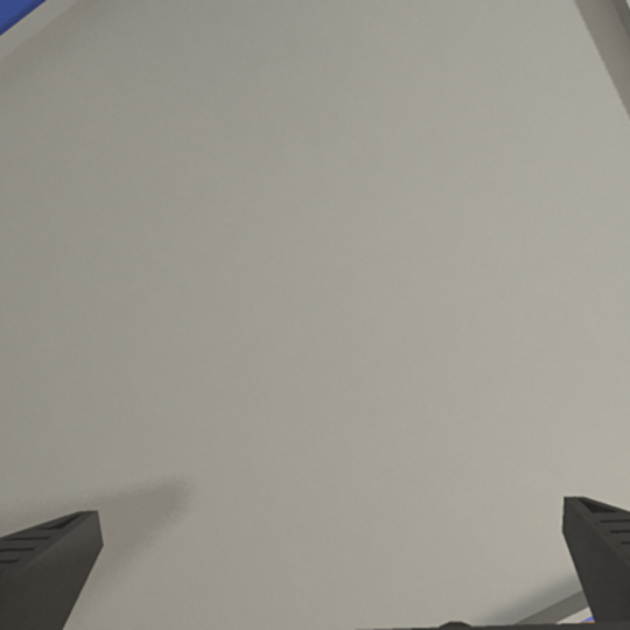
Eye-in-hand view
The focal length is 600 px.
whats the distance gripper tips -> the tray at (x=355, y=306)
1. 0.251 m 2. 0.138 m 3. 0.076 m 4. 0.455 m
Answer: 3
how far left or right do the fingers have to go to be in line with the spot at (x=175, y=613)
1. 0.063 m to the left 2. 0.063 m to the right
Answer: 1
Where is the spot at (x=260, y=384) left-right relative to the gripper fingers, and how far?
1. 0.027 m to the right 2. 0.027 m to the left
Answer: 2
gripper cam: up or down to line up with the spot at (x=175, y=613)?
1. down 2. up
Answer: 1
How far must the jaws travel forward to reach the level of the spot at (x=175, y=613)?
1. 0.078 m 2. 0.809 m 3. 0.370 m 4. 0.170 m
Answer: 1
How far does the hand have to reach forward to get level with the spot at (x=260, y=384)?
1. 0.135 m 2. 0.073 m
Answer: 2
